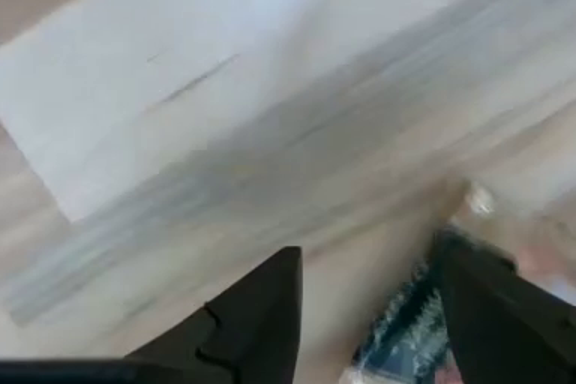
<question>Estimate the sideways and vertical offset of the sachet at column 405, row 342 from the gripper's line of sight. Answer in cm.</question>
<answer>right by 1.0 centimeters and down by 2.7 centimeters</answer>
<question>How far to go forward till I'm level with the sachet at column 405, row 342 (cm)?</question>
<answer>0.8 centimeters</answer>
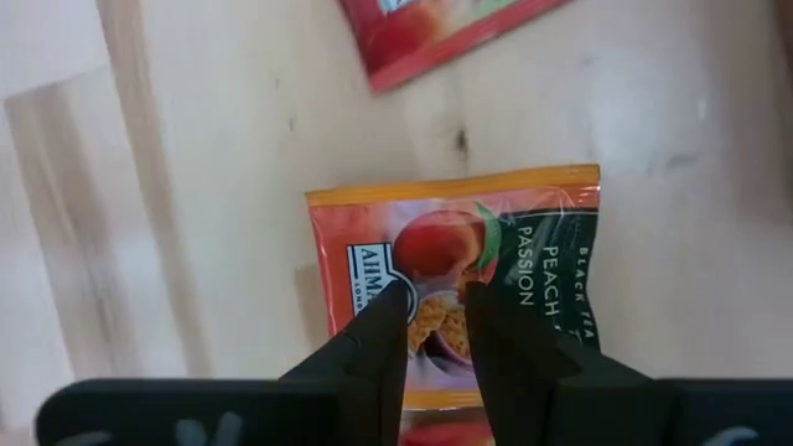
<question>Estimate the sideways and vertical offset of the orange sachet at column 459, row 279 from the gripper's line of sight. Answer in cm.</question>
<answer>right by 0.5 centimeters and up by 0.6 centimeters</answer>
